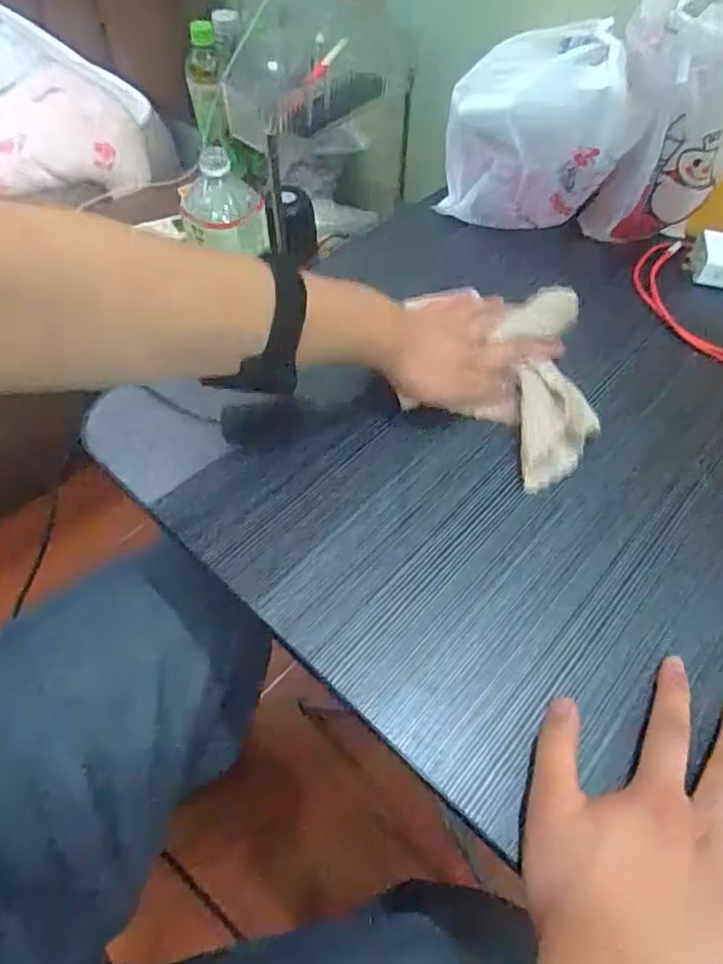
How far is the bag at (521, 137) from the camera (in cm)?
59.8
